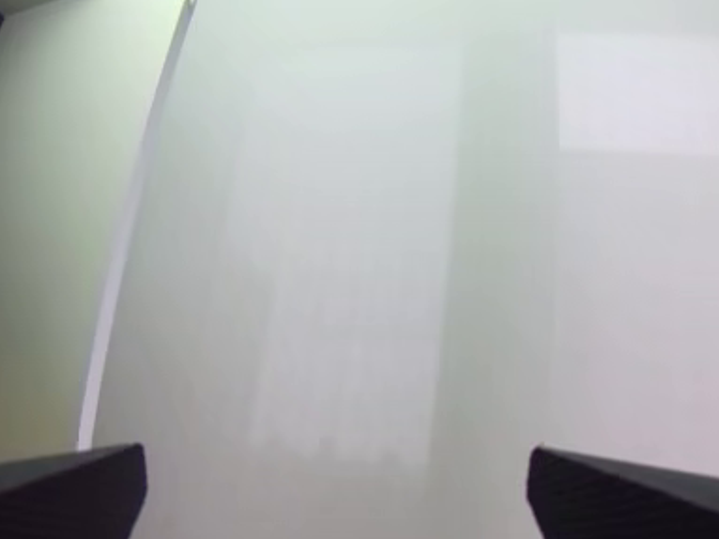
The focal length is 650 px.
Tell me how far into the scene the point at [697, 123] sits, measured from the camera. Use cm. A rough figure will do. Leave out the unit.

73

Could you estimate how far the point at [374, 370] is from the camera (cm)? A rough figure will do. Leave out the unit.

74

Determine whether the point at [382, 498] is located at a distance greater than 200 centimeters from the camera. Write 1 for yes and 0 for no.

0

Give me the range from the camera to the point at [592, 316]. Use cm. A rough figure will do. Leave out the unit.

69

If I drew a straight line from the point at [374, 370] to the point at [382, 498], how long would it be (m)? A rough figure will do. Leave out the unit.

0.15

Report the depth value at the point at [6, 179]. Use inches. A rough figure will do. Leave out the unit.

41

